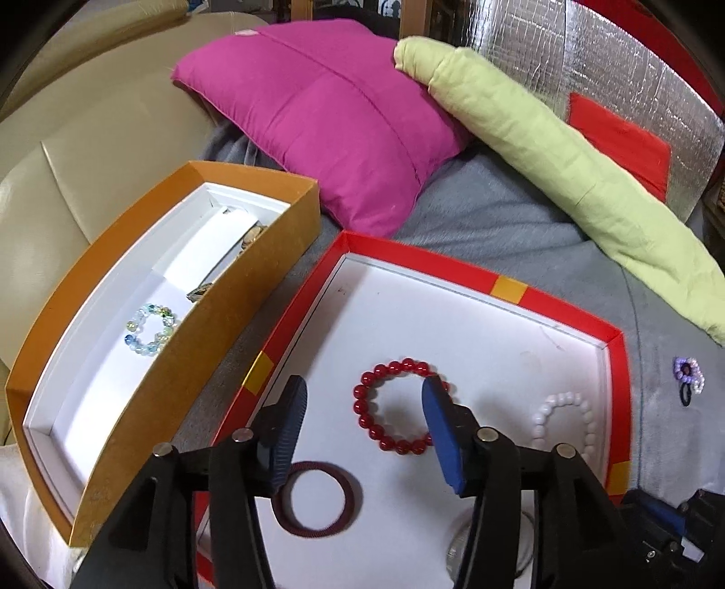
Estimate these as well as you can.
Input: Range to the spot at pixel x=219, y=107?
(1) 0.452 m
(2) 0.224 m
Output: 2
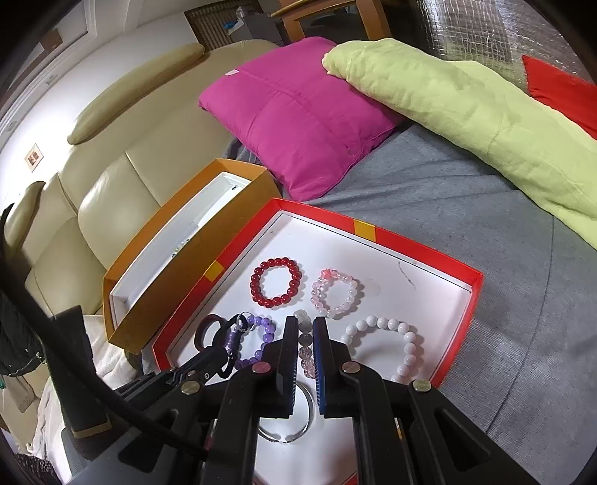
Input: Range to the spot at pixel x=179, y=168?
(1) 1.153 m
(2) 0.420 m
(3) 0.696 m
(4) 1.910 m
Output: 2
